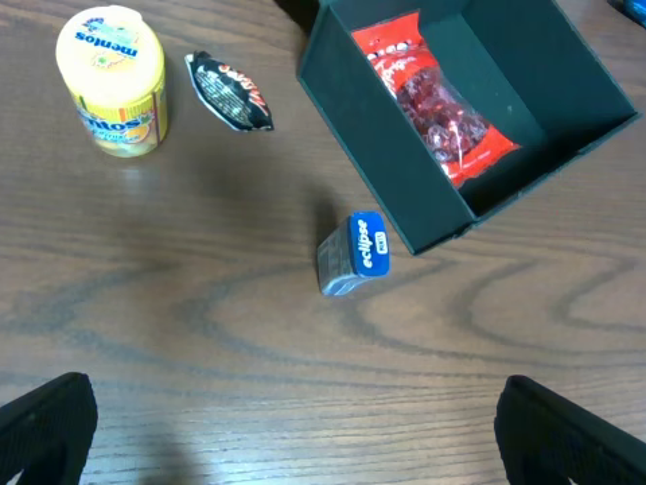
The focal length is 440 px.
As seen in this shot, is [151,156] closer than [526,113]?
Yes

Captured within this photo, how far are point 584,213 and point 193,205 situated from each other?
35.4 cm

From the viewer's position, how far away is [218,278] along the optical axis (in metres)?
0.303

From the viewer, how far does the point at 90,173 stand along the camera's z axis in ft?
0.969

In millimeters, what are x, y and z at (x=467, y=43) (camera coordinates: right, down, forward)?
(139, -192, 432)

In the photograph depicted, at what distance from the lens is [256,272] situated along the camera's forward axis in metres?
0.313

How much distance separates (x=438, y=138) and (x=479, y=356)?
17.2 centimetres

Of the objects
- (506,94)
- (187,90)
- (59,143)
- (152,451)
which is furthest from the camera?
(506,94)

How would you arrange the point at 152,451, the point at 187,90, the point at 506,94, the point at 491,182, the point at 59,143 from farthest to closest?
the point at 506,94
the point at 491,182
the point at 187,90
the point at 59,143
the point at 152,451

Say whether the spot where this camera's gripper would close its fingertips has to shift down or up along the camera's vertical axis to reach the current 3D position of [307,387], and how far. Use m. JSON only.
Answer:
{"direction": "down", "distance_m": 0.066}

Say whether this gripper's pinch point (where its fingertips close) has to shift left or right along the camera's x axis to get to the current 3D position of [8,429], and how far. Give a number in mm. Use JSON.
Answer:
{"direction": "left", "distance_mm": 43}

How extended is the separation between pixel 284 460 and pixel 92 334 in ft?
0.491

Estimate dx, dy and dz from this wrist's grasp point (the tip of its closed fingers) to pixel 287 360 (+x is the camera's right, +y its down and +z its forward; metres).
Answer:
(-0.018, 0.048, 0.208)

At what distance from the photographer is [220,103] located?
1.080 feet

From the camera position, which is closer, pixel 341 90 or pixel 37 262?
pixel 37 262

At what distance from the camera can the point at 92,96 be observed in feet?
0.755

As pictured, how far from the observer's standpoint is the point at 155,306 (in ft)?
0.939

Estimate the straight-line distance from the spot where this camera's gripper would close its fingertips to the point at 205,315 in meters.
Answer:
0.213

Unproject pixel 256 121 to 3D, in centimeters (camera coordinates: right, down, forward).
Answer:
(-5.1, -9.2, 33.1)

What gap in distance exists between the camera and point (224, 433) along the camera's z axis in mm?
279

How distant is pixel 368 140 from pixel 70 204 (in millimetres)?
216

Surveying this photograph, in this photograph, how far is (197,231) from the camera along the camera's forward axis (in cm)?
30.7

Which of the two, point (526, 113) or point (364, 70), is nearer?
point (364, 70)

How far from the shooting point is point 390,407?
12.46 inches

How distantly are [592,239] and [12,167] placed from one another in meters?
0.478

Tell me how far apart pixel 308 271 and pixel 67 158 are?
18.9 centimetres

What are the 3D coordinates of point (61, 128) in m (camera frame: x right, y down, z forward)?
(-0.186, -0.081, 0.297)
